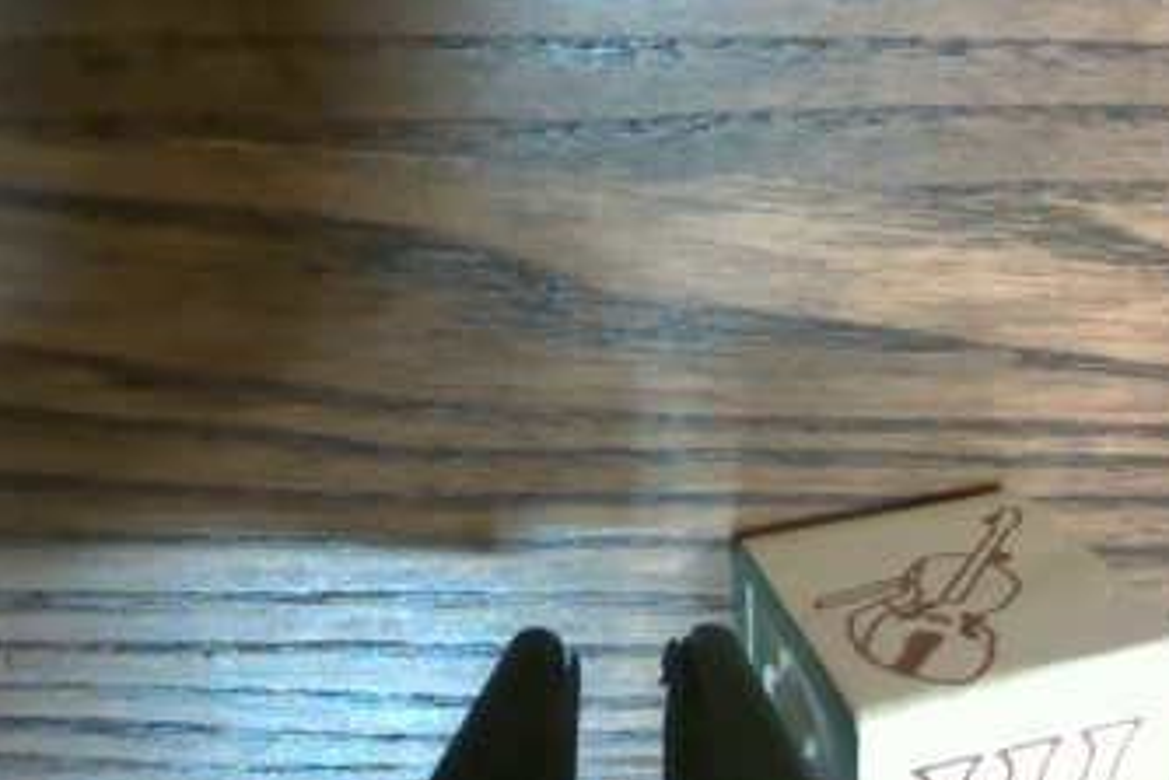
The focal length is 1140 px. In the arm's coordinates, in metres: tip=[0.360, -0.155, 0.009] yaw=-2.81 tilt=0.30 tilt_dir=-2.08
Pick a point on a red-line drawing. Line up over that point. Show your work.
Red-line drawing: at (925, 638)
Where the gripper would land: (561, 591)
Offset right in the image: about 0.027 m
Offset up in the image: about 0.004 m
Image right, in the arm's axes = (cos(yaw), sin(yaw)) = (cos(-2.81), sin(-2.81)) = (-0.946, -0.326)
Image up, in the arm's axes = (-sin(yaw), cos(yaw)) = (0.326, -0.946)
Move = offset right * image right + offset up * image up = 0.027 * (-0.946, -0.326) + 0.004 * (0.326, -0.946) = (-0.024, -0.013) m
New position = tip + move = (0.360, -0.155) + (-0.024, -0.013) = (0.336, -0.168) m
Length of the move = sqrt((-0.024)^2 + (-0.013)^2) = 0.027 m
Lined up before moving (within 0.02 m)? 0.027 >= 0.02, so no
